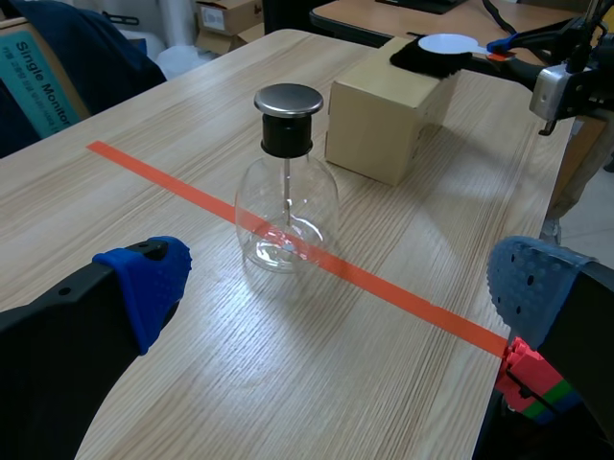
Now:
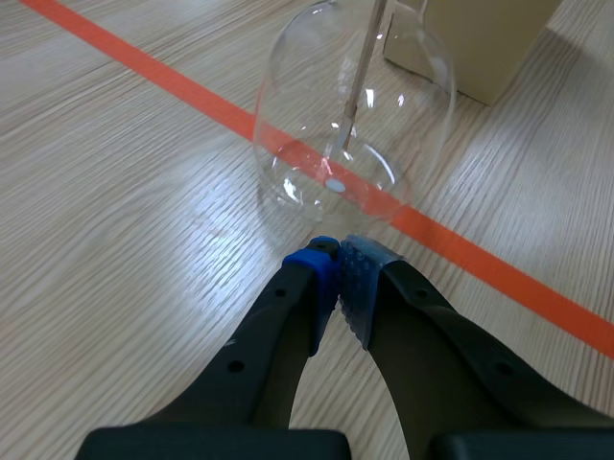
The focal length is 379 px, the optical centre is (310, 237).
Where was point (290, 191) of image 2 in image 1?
[260, 253]
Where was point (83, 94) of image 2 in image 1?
[139, 207]
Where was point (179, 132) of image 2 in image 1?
[196, 224]
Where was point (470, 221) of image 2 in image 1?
[371, 261]
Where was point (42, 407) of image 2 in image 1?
[131, 372]
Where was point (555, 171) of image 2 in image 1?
[433, 224]
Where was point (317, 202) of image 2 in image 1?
[277, 258]
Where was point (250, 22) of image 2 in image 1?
[238, 148]
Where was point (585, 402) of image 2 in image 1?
[428, 356]
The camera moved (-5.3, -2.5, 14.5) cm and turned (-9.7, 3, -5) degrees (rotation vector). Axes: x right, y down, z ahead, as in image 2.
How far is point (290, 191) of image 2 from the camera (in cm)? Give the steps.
In image 1: (260, 253)
Lens distortion: small
With the camera's turn undone = (260, 253) rotated by (9.7, -3, 5) degrees = (241, 183)
Shift in x = 241 - 290 = -49 px
Pixels from centre = 241 - 310 = -69 px
Depth = (focal length · move right - pixels from centre · move ahead) / shift = (379 · (-5.3) - (-69) · 14.5) / (-49) = (-2008.7 - (-1000.5)) / (-49) = -1008.2 / (-49) = 20.6 cm
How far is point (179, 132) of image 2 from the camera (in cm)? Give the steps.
In image 1: (196, 224)
Lens distortion: small
With the camera's turn undone = (196, 224) rotated by (9.7, -3, 5) degrees = (176, 147)
Shift in y = 147 - 132 = 15 px
Pixels from centre = 147 - 237 = -90 px
Depth = (focal length · move down - pixels from centre · move ahead) / shift = (379 · (-2.5) - (-90) · 14.5) / 15 = (-947.5 - (-1305)) / 15 = 357.5 / 15 = 23.8 cm
